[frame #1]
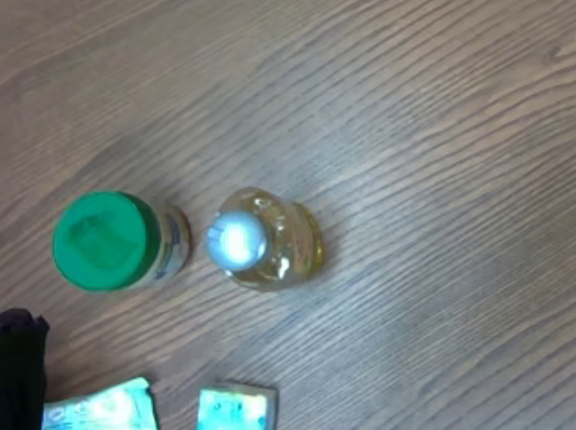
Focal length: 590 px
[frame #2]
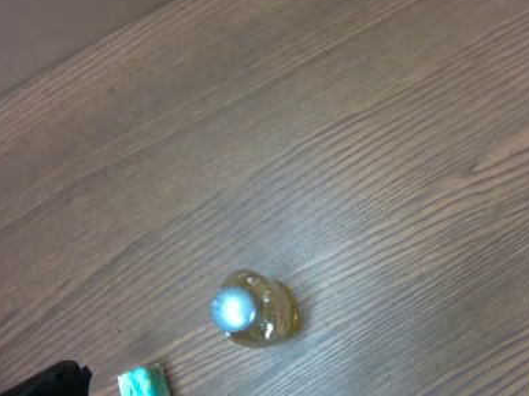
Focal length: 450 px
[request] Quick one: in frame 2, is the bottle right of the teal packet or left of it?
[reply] Right
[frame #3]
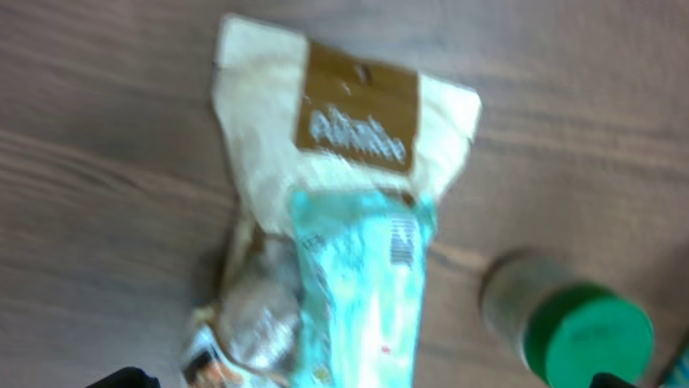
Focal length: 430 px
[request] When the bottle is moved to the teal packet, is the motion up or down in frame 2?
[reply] Down
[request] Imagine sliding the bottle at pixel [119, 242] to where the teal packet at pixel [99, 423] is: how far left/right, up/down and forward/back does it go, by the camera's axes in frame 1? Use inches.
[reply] Left: 1.1 in, down: 5.4 in, forward: 1.3 in
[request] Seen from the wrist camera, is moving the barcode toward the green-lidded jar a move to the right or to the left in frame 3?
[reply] Right
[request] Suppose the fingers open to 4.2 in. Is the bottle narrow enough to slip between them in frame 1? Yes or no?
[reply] Yes
